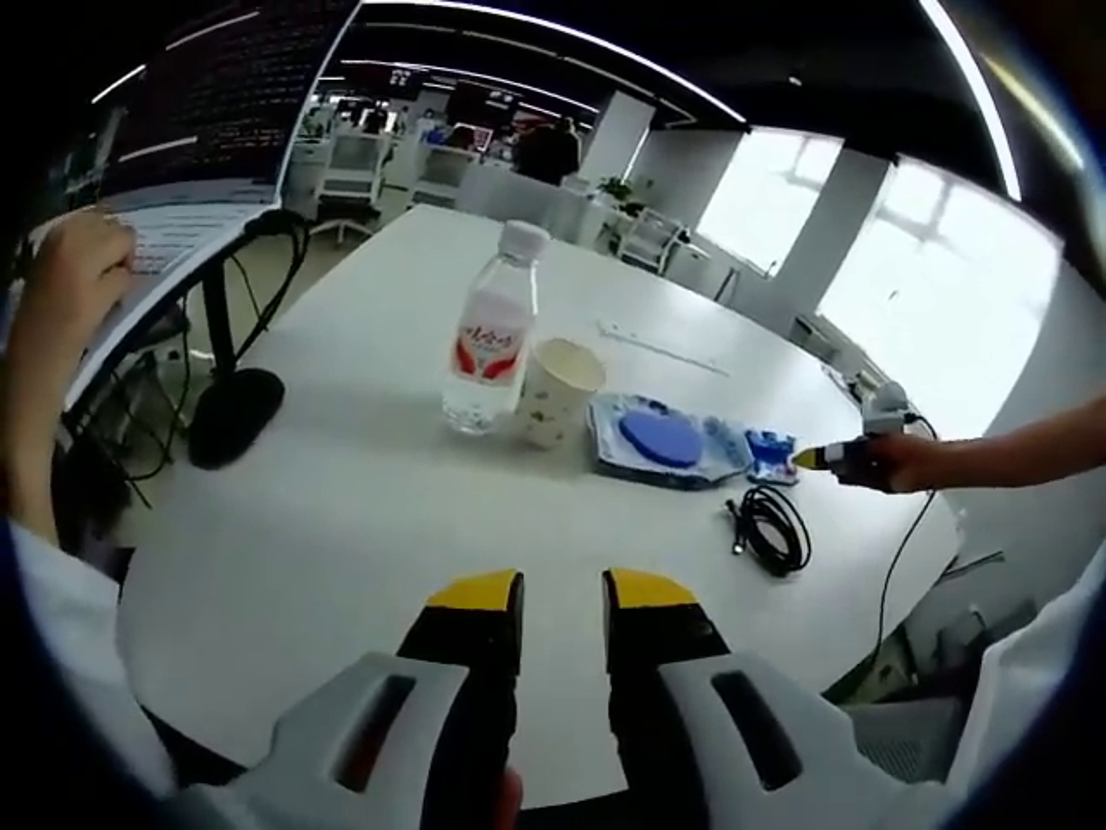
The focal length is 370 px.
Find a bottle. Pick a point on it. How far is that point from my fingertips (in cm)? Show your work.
Where the fingertips would meet: at (557, 553), depth ~ 12.4 cm
Bottle: at (502, 306), depth ~ 23.4 cm
Ahead = object depth - fingertip depth = 23.4 - 12.4 = 11.0 cm
Right of the fingertips ~ -3.9 cm
Down from the fingertips ~ -12.1 cm
Distance = sqrt(ahead**2 + right**2 + down**2) = sqrt(11.0**2 + (-3.9)**2 + (-12.1)**2) = 16.8 cm
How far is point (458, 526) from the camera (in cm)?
23.4
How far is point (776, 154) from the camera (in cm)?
270.5
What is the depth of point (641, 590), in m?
0.087
